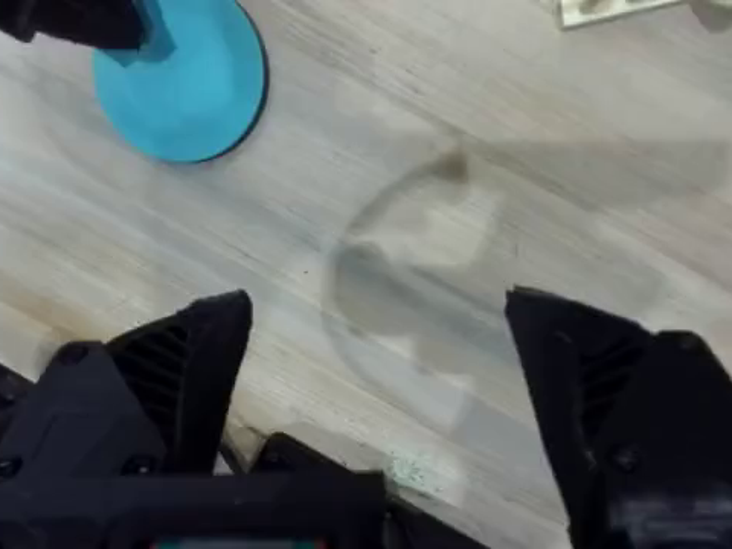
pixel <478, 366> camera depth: 0.383 meters
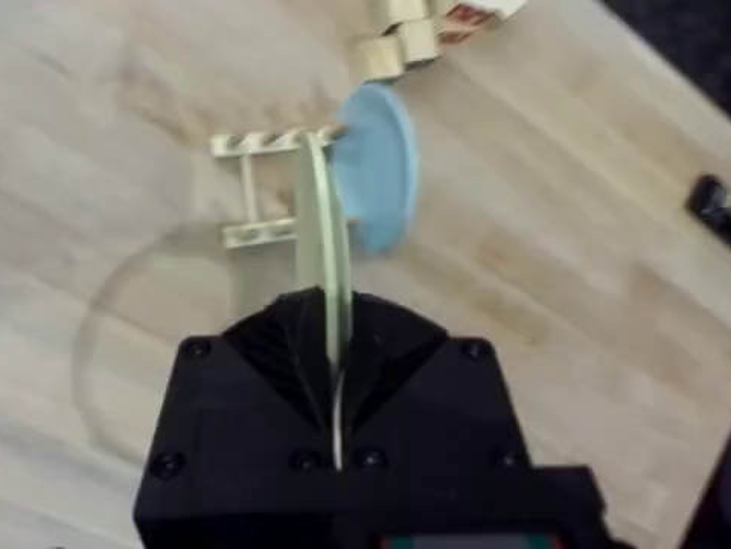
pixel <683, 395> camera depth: 0.604 meters
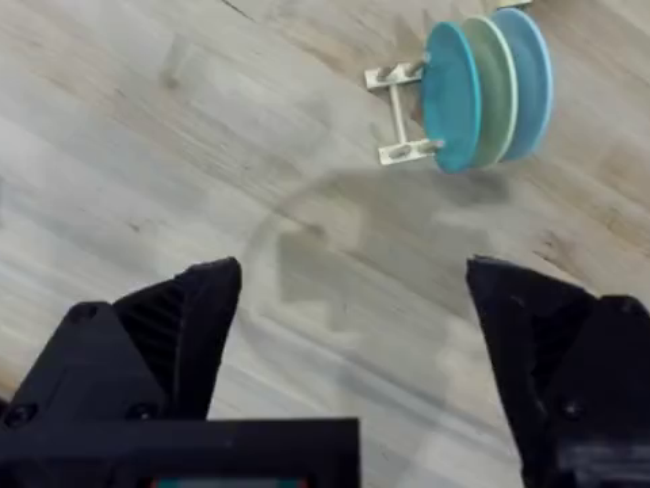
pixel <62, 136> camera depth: 0.439 meters
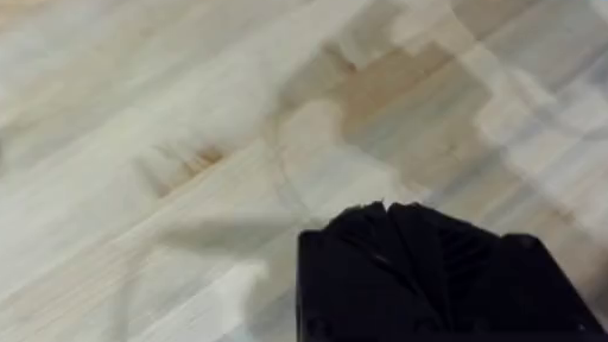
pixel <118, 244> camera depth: 0.390 meters
